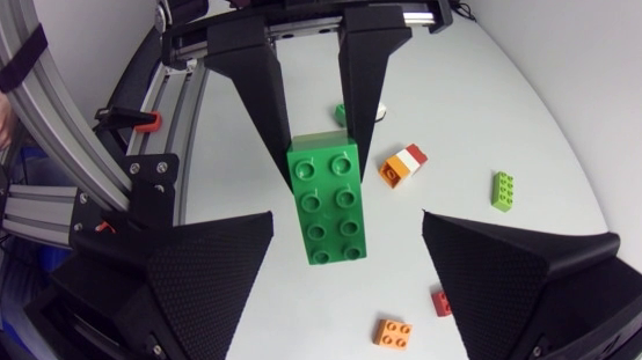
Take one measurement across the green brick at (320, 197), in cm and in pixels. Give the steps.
Real size ≈ 2.9 cm
Opposite edges: (296, 201), (361, 193)
Size in the image = √((361 − 296)² + (201 − 193)²) = 65 px
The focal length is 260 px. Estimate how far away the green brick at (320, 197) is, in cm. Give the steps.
Distance from the camera = focal length × real size ÷ size in the image = 260 × 2.9 ÷ 65 = 11.6 cm
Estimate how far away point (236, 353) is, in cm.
19.1
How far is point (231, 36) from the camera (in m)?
0.104
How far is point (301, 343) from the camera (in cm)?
21.6
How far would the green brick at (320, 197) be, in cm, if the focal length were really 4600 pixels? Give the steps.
Distance from the camera = focal length × real size ÷ size in the image = 4600 × 2.9 ÷ 65 = 205.2 cm
